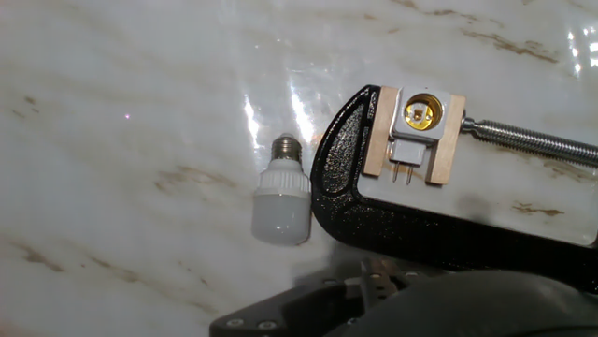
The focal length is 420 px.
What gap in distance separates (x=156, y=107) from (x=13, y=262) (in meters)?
0.194

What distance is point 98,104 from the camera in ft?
1.274

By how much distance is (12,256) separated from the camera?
1.275 ft

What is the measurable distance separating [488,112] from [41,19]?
417 mm

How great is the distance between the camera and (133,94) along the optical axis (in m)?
0.387

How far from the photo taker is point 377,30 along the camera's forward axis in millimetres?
381

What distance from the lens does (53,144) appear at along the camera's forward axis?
38.9cm

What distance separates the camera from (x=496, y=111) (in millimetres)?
378

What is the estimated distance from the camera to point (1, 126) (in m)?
0.391

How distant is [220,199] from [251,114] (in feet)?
0.271

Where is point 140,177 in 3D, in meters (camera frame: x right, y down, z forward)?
(-0.150, 0.006, 0.386)

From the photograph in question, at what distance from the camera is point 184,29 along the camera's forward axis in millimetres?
387

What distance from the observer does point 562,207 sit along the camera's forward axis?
14.80 inches

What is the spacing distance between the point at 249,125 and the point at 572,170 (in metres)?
0.290

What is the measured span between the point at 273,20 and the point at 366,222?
20.0cm

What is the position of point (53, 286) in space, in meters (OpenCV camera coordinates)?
(-0.229, 0.106, 0.387)

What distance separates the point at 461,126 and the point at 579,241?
14.9cm

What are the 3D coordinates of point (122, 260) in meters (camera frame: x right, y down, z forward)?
(-0.166, 0.082, 0.386)
